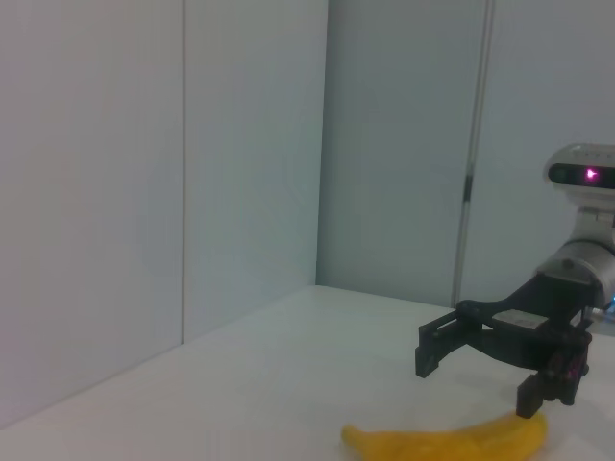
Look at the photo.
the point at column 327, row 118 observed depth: 39.5 inches.
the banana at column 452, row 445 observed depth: 18.1 inches.
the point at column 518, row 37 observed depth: 33.5 inches.
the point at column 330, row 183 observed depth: 40.0 inches.
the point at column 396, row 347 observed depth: 29.7 inches.
